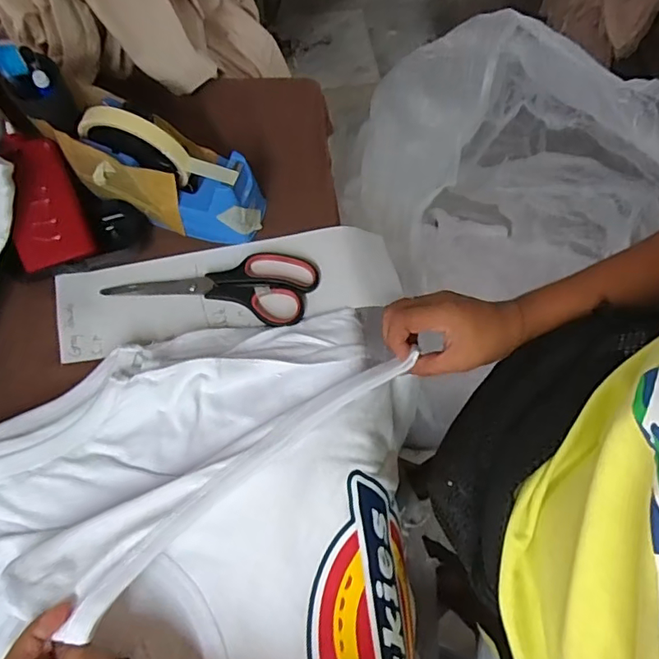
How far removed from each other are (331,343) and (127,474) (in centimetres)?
18.5

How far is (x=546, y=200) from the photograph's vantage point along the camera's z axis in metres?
0.69

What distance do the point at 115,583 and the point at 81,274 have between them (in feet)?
0.83

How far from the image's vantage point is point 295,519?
0.38 m

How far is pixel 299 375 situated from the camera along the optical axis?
0.41 meters

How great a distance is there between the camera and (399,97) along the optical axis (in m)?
0.60

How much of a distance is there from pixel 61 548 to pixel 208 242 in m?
0.26

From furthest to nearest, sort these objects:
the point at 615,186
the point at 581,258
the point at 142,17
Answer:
the point at 615,186 > the point at 581,258 > the point at 142,17

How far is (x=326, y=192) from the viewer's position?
487 mm

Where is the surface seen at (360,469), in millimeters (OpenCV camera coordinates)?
(24, 108, 397)

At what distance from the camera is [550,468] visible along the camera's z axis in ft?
1.02

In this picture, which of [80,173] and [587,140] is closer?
[80,173]

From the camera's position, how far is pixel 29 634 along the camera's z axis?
300 mm

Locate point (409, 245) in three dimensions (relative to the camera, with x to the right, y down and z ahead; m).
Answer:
(0.095, -0.099, 0.607)

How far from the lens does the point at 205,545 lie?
0.36 metres

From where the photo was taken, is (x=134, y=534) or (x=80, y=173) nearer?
(x=134, y=534)

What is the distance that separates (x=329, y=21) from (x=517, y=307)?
4.326 feet

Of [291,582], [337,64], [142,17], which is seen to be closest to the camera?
[291,582]

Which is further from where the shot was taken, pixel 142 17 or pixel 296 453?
pixel 142 17

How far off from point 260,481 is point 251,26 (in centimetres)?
51.7

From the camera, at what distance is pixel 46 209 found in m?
0.42

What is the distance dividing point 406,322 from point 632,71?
145.6 cm

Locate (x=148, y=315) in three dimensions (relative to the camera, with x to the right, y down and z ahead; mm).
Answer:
(-157, -12, 446)
